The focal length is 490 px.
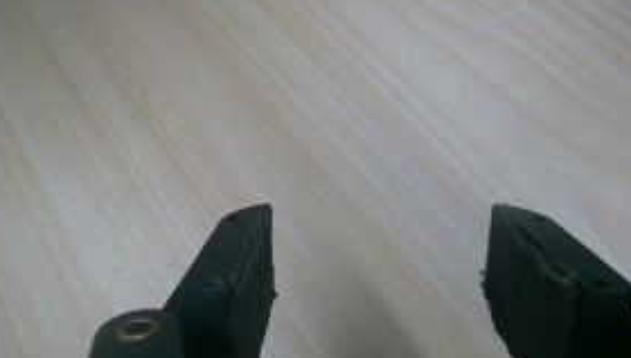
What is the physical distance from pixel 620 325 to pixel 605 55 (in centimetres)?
13.6

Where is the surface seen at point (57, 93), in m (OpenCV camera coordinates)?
(-0.096, -0.032, 0.188)

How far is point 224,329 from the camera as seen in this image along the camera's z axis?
2.77 inches

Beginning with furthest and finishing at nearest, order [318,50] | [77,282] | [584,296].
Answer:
[318,50], [77,282], [584,296]

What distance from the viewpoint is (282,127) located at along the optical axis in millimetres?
171

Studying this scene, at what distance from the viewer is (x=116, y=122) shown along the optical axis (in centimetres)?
18.0

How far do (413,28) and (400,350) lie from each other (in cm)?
11.6

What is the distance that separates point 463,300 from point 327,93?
0.276 ft

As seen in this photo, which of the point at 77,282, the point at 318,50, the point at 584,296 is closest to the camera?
the point at 584,296

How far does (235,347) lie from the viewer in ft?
0.235

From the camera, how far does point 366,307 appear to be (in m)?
0.141

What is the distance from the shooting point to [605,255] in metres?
0.139

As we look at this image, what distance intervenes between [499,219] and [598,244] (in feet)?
0.233

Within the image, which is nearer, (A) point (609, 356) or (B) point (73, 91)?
(A) point (609, 356)

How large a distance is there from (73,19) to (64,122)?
49 millimetres

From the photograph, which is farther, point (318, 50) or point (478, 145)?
point (318, 50)

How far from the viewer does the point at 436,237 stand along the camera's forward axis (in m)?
0.148

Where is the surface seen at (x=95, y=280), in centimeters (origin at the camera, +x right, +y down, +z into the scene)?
(-6.9, 3.2, 15.5)

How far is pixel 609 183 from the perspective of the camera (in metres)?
0.149

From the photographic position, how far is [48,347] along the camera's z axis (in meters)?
0.147

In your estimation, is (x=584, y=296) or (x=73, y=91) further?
(x=73, y=91)

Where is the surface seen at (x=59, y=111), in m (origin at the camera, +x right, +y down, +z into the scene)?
(-0.093, -0.024, 0.185)

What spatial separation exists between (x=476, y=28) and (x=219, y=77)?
9.6 centimetres
